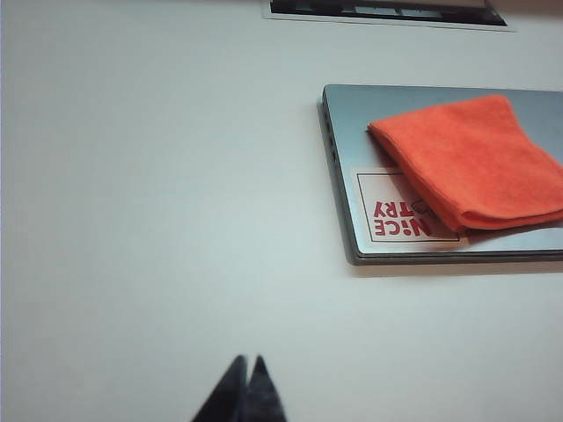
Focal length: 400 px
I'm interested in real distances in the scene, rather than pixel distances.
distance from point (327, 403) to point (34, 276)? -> That's roughly 24.0 cm.
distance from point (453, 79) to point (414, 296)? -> That's roughly 34.6 cm.
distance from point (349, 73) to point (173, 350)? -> That's roughly 40.3 cm.
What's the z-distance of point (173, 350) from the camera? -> 28.6 cm or so.
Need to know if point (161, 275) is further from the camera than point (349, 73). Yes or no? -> no
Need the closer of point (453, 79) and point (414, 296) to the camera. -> It's point (414, 296).
